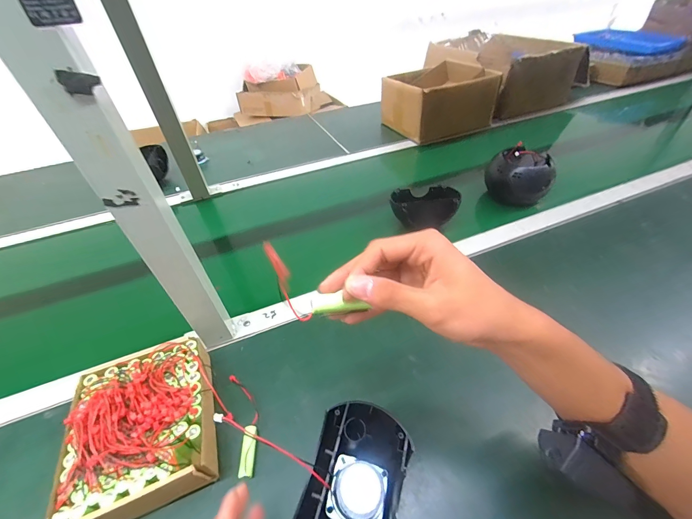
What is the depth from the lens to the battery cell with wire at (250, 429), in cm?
36.8
